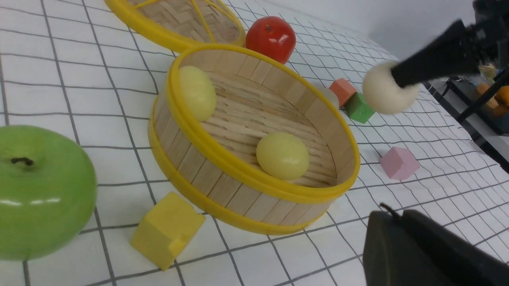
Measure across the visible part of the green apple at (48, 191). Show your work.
Actual size ≈ 7.2 cm
Edge pixels: (48, 130), (48, 254)
Size in pixels = 254 − 130 = 124 px
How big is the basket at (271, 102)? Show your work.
Actual size ≈ 18.4 cm
Edge pixels: (165, 87), (336, 198)
Size in pixels = √((336 − 165)² + (198 − 87)²) = 204 px
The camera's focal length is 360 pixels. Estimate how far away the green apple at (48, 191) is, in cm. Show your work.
Distance = focal length × actual size ÷ size in pixels = 360 × 7.2 ÷ 124 = 20.9 cm
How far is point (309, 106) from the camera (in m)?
0.463
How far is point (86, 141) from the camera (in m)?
0.306
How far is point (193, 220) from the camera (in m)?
0.264
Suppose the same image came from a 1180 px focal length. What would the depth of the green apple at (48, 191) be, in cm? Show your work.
Distance = focal length × actual size ÷ size in pixels = 1180 × 7.2 ÷ 124 = 68.5 cm
